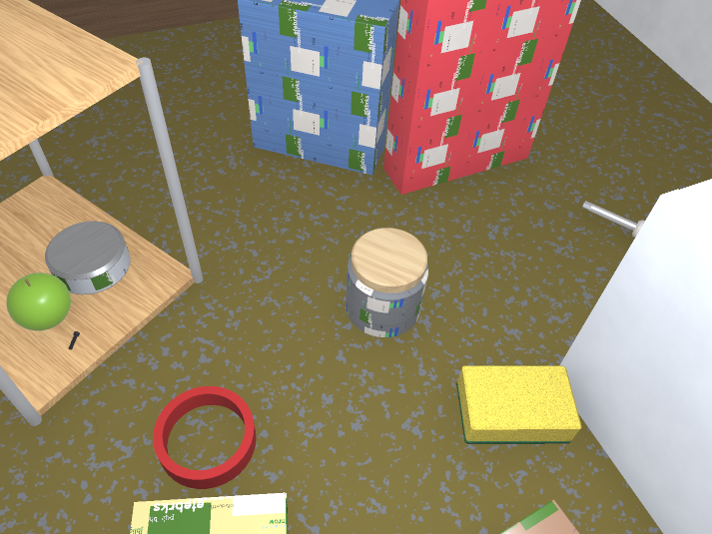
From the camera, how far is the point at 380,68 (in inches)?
28.21

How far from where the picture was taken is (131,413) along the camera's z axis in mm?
616

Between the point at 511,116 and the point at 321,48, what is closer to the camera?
the point at 321,48

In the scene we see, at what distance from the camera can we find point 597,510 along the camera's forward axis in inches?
22.75

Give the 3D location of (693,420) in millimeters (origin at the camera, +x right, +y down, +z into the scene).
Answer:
(260, 119, 492)

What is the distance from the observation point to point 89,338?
655 millimetres

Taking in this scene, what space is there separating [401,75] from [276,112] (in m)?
0.18

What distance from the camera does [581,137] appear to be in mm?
911

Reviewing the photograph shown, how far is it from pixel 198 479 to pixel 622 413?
0.38 metres

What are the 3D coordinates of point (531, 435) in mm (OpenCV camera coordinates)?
(166, 160, 599)

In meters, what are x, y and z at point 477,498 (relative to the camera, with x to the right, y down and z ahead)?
(0.112, 0.213, 0.579)

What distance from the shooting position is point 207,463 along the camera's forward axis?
58.8 centimetres

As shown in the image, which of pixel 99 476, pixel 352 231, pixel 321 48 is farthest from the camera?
pixel 352 231

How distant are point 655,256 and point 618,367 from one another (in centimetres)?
12.5

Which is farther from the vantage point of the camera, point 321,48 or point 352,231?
point 352,231

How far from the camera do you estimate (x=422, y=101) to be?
0.71 m

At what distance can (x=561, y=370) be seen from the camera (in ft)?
2.06

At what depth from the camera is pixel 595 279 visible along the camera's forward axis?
748 mm

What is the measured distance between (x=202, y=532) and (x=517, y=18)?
0.60 meters

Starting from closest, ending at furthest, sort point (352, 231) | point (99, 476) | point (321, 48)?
point (99, 476)
point (321, 48)
point (352, 231)

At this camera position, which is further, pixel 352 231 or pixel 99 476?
pixel 352 231

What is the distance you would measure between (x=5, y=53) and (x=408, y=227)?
465 mm

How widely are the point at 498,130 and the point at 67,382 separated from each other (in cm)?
58.1
